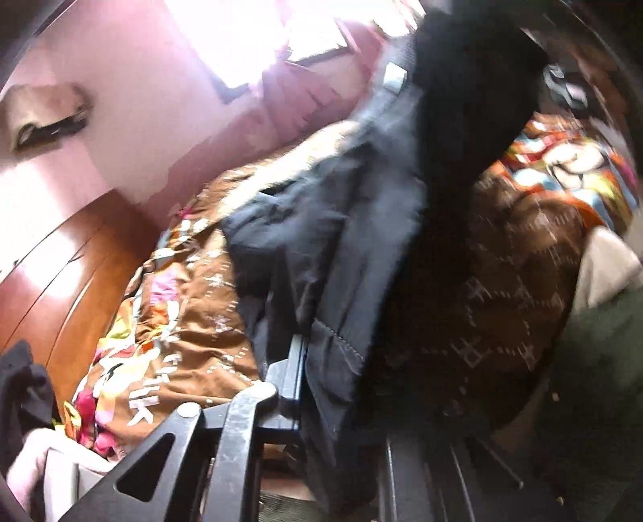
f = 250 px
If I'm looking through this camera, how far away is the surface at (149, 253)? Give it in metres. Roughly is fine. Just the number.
1.19
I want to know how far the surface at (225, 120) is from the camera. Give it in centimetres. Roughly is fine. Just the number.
119
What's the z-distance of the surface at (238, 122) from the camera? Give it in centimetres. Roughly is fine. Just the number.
122
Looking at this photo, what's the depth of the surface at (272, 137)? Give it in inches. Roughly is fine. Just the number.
51
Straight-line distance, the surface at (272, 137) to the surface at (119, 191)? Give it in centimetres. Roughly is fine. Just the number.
104
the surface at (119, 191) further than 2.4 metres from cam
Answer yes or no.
No.
